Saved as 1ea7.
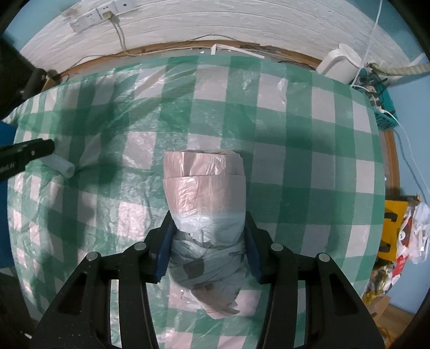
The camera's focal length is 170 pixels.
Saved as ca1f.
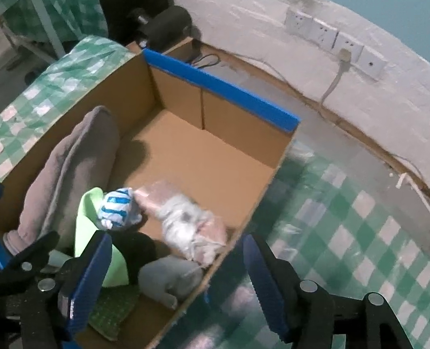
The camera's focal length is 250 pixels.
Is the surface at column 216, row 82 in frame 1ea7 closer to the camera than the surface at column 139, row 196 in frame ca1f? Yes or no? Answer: yes
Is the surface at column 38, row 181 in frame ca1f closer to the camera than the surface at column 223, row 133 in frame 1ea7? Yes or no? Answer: no
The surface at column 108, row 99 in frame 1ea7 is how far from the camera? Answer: 14.3 cm
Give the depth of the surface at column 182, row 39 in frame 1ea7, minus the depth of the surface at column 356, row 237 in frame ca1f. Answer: 25.3 cm
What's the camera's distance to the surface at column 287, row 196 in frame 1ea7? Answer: 13.5 cm
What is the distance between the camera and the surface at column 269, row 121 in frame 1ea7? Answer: 14.0 cm
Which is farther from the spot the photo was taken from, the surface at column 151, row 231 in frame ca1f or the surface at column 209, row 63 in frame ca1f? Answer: the surface at column 209, row 63 in frame ca1f
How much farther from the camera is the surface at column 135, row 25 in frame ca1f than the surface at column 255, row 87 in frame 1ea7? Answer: 67.1 cm
